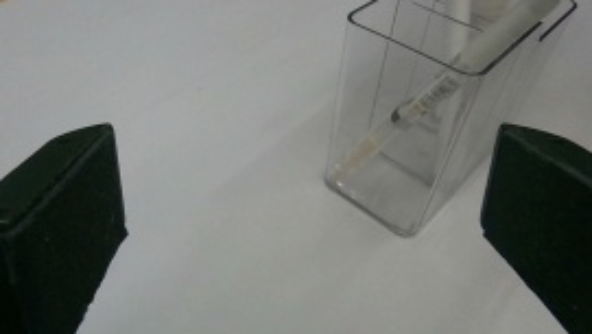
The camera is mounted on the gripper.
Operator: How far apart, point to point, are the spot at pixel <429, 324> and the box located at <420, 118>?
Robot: 9.2 cm.
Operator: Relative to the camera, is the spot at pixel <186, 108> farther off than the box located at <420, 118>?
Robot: Yes.
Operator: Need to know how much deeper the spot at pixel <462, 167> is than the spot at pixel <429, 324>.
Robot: 3.2 cm.
